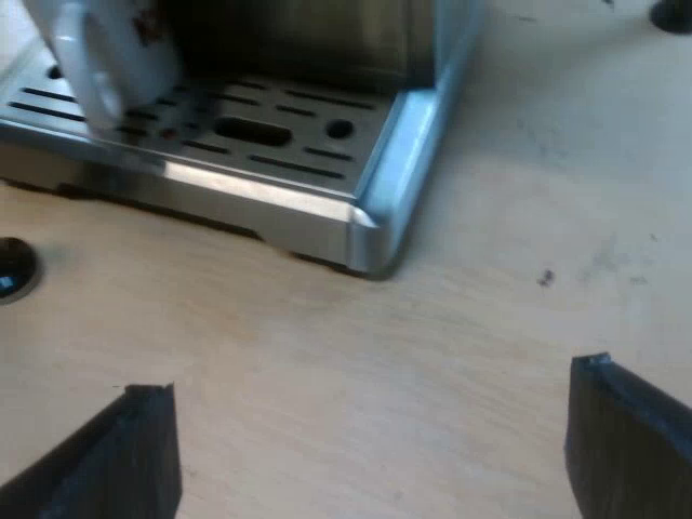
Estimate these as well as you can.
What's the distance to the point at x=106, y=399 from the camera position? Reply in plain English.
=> The camera is 39.9 centimeters from the point at x=106, y=399.
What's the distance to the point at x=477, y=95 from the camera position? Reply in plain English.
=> The camera is 52.7 centimeters from the point at x=477, y=95.
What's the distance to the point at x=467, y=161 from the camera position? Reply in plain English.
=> The camera is 48.8 centimeters from the point at x=467, y=161.
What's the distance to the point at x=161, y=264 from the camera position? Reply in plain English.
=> The camera is 45.3 centimeters from the point at x=161, y=264.
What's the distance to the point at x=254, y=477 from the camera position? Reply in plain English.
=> The camera is 36.6 centimeters from the point at x=254, y=477.
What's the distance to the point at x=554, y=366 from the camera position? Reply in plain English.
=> The camera is 39.2 centimeters from the point at x=554, y=366.
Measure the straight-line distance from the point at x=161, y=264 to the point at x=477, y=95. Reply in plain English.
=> 27.6 centimeters
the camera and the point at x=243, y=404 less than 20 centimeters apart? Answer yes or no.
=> No
